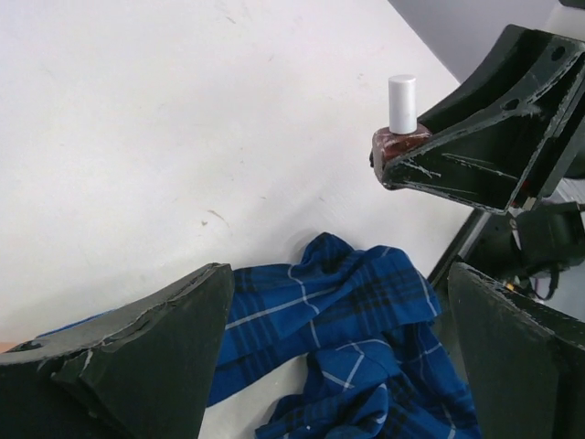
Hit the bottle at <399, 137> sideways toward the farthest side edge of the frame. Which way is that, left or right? Left
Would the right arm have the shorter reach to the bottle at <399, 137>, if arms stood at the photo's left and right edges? Yes
